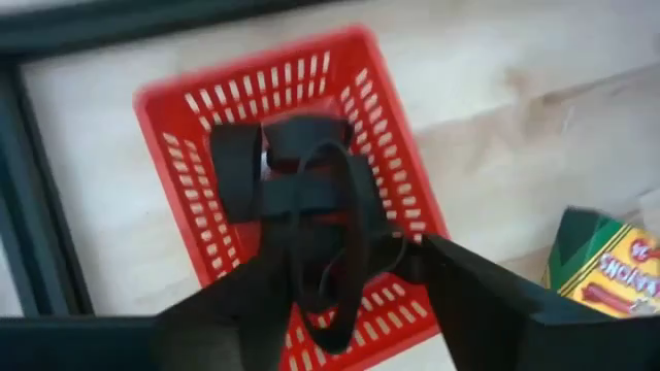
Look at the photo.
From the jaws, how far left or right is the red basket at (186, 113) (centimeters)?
About 8.3 centimeters left.

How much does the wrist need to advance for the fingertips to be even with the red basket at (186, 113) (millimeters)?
The red basket at (186, 113) is 70 millimeters ahead.

